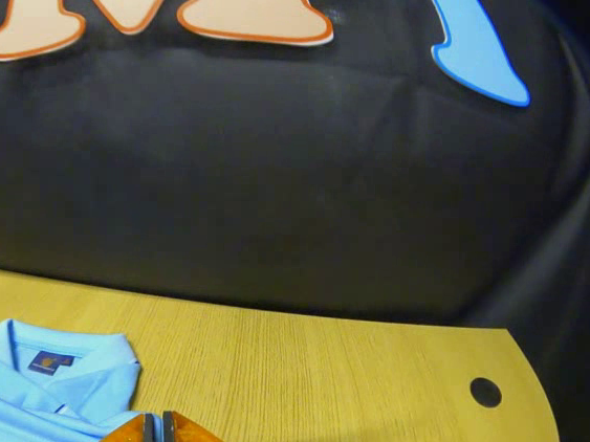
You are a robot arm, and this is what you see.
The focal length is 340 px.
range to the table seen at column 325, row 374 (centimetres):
31.6
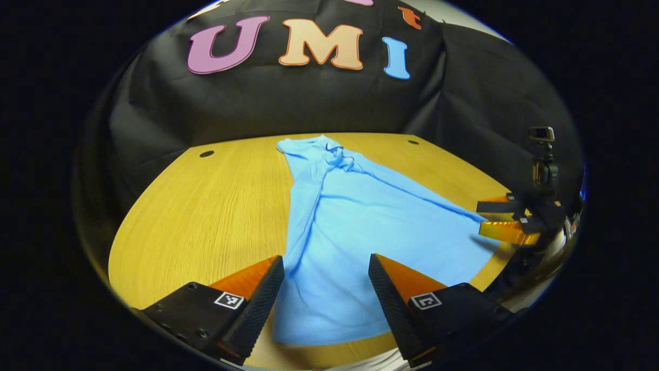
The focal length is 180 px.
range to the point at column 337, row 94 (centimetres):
60.3
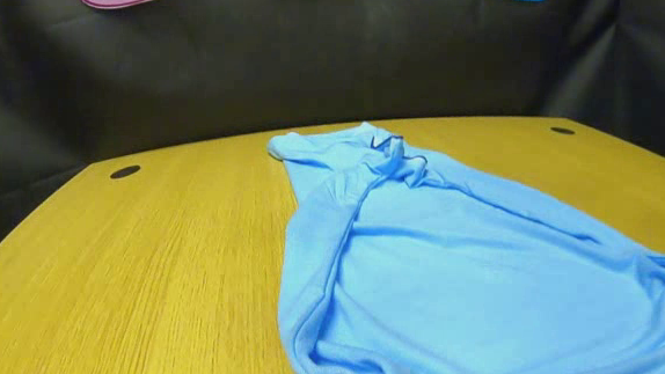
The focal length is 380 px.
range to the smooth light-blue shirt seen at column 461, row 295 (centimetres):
21.5
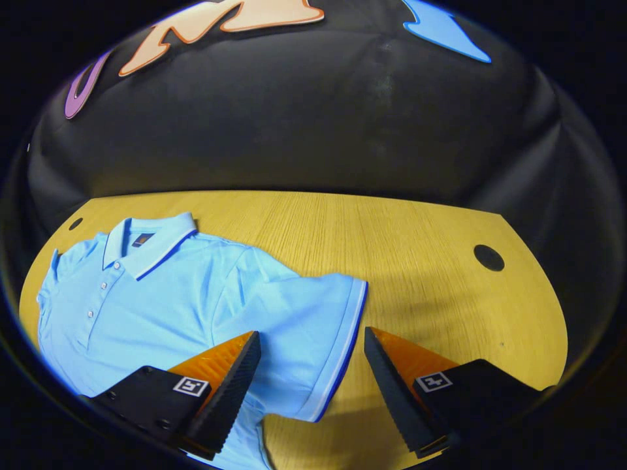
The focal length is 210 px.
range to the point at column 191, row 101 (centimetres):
21.5
